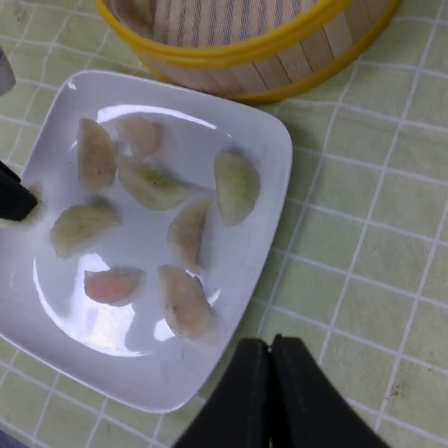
object length the dumpling at (234,170) (inches): 2
the dumpling at (234,170) observed depth (inches): 17
the plate observed depth (inches): 17
